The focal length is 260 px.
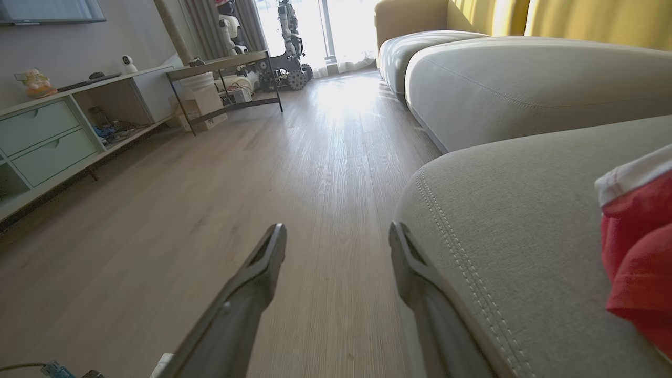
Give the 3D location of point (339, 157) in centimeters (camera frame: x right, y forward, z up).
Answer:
(2.3, 121.2, 14.2)

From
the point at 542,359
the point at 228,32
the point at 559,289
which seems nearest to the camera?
the point at 542,359

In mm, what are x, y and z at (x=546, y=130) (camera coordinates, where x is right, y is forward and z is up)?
(392, 475, 107)

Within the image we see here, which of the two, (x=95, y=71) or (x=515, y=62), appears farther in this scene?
(x=95, y=71)

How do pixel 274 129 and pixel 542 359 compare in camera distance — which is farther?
pixel 274 129

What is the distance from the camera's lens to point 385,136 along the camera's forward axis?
4.329ft

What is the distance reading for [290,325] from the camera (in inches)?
21.82

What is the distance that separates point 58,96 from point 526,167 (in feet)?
6.139

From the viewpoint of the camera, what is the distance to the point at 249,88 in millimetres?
2786

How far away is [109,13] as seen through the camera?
1955 millimetres

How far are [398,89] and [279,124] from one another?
0.841 meters

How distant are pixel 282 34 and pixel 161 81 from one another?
4.682 ft

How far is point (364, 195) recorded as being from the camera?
3.007 feet

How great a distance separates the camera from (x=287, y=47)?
2833mm

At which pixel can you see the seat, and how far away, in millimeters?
(524, 247), 199 millimeters

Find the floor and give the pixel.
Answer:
(315, 157)

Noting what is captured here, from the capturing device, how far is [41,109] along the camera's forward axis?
3.800ft

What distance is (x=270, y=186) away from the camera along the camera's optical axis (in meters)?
1.101

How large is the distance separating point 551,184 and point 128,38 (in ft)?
9.650
